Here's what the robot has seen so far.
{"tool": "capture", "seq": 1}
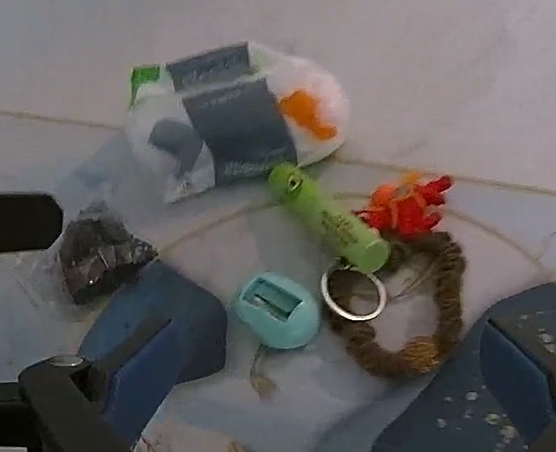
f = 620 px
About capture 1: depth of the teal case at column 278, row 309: 27 cm
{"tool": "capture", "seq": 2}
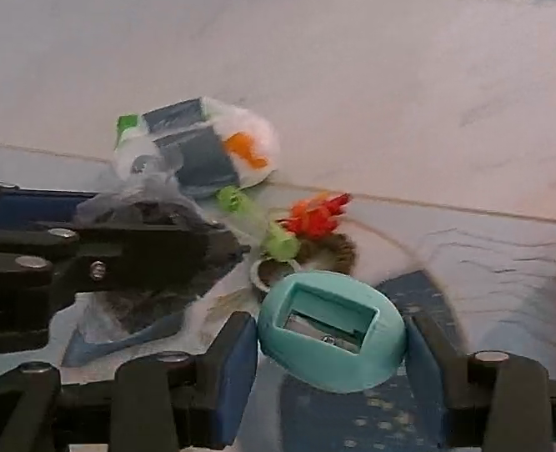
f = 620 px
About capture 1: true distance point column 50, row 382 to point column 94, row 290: 22 cm
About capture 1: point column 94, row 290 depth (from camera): 30 cm
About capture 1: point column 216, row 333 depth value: 28 cm
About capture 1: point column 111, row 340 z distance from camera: 29 cm
